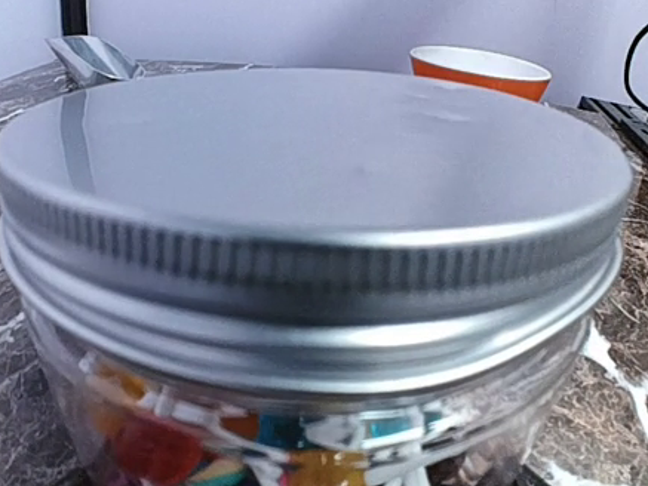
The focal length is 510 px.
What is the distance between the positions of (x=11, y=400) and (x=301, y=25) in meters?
0.583

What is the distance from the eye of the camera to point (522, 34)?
1.817 feet

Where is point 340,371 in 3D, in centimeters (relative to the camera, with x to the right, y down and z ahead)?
(0.2, 1.2, 4.5)

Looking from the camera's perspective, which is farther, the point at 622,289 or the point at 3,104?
the point at 3,104

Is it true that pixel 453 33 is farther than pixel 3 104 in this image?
Yes

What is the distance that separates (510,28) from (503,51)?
3.0 centimetres

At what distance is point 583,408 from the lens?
15.3cm

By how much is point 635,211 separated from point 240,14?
0.536 m

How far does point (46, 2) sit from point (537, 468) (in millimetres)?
775

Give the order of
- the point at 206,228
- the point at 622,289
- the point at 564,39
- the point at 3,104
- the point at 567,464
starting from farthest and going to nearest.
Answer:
the point at 564,39
the point at 3,104
the point at 622,289
the point at 567,464
the point at 206,228

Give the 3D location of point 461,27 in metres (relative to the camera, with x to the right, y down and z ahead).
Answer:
(0.172, -0.260, 0.569)

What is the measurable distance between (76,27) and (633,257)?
0.758m

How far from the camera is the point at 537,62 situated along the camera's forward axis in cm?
56.5

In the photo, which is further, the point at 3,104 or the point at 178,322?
the point at 3,104

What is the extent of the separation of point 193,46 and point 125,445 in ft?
2.268

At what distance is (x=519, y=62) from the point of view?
0.402 m

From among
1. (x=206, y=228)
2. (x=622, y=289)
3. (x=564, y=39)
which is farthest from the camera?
(x=564, y=39)

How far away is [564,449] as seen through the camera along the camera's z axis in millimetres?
138

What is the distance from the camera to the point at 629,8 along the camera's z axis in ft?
1.642

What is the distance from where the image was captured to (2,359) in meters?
0.152

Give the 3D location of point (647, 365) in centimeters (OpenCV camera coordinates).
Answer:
(12.8, 4.9, 17.0)

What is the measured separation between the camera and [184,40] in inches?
25.88

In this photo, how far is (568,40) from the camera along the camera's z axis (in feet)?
1.779
